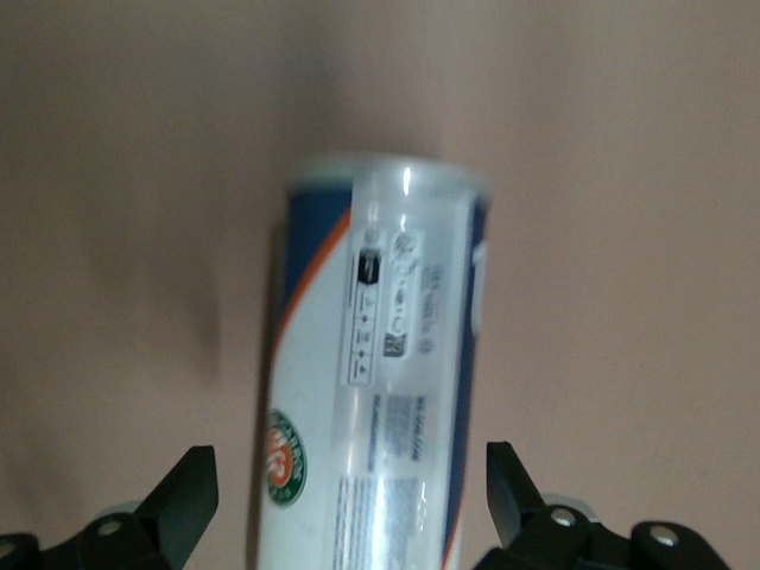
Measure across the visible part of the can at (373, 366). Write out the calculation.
Real size ≈ 6.6 cm
Opposite edges: (273, 358), (471, 375)
Size in pixels = √((471 − 273)² + (375 − 358)²) = 199 px
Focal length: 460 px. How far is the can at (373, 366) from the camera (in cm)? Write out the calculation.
Depth = focal length × real size / size in pixels = 460 × 6.6 / 199 = 15.3 cm
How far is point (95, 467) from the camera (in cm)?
18.8
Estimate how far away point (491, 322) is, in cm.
21.5
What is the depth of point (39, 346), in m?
0.184
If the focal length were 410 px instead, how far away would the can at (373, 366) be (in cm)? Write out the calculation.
Depth = focal length × real size / size in pixels = 410 × 6.6 / 199 = 13.6 cm
